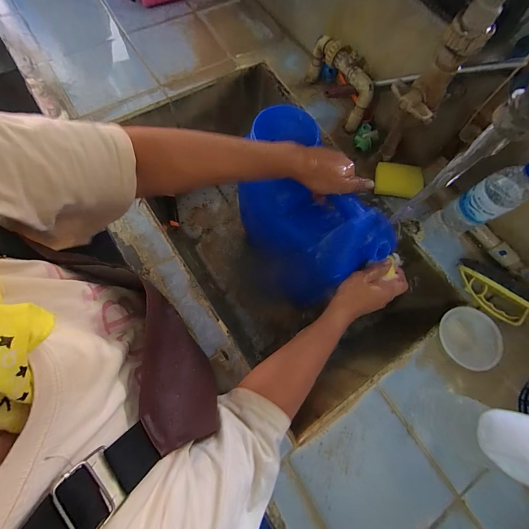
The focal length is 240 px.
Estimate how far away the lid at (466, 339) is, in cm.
45.8
